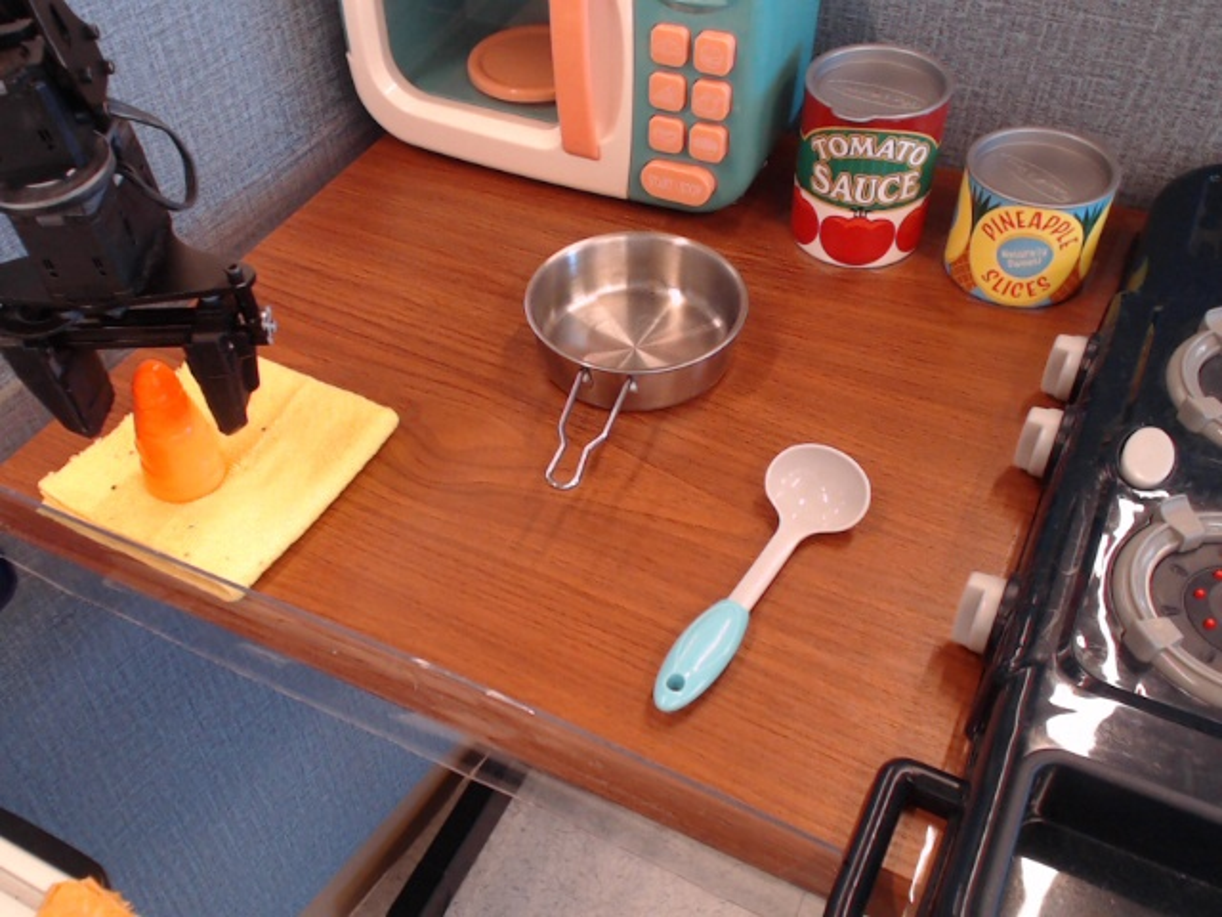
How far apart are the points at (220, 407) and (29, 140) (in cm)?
11.0
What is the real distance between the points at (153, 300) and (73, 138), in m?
0.057
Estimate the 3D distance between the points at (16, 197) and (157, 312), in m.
0.067
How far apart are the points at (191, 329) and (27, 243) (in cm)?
5.6
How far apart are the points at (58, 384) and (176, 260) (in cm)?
6.6
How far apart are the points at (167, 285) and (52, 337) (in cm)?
5.4
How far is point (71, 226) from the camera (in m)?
0.358
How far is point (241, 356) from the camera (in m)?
0.404
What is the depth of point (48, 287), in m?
0.377
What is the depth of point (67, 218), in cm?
35.6
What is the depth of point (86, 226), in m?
0.357
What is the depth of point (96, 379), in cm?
43.4
